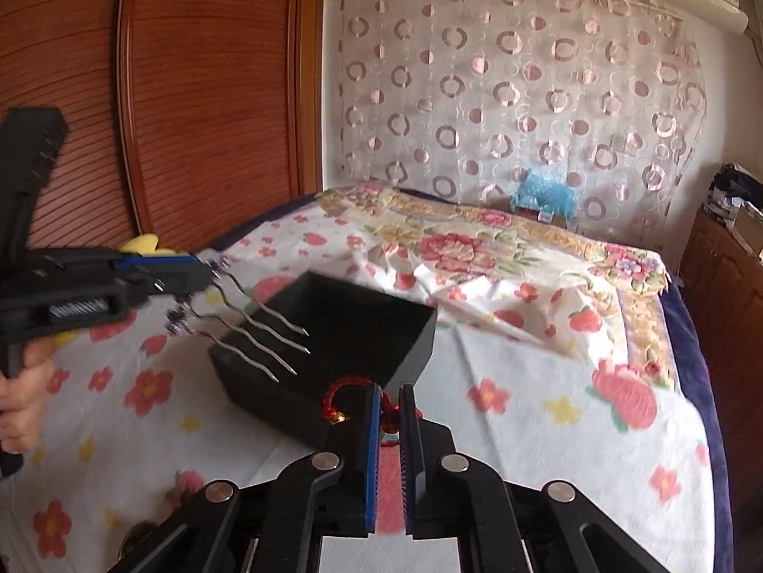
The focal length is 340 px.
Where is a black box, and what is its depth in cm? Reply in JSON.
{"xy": [362, 330], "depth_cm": 30.3}
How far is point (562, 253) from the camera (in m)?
1.104
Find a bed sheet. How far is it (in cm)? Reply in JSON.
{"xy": [143, 423], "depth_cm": 22.2}
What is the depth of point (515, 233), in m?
1.203
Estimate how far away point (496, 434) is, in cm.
23.5
